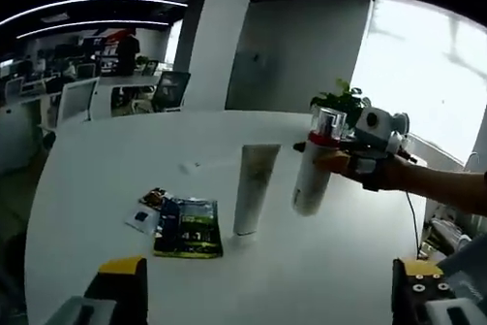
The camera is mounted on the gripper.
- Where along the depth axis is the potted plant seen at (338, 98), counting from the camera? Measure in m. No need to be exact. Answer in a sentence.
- From the lens, the potted plant seen at (338, 98) is about 1.03 m away.
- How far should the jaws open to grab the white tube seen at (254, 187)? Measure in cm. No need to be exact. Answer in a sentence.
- Width-wise, the white tube seen at (254, 187) comes in at 4 cm.
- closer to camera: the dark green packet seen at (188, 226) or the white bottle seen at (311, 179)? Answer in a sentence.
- Checking the dark green packet seen at (188, 226) against the white bottle seen at (311, 179), the one with less depth is the white bottle.
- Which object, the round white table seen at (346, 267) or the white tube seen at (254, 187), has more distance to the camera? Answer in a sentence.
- Looking at the round white table seen at (346, 267) and the white tube seen at (254, 187), the one further back is the round white table.
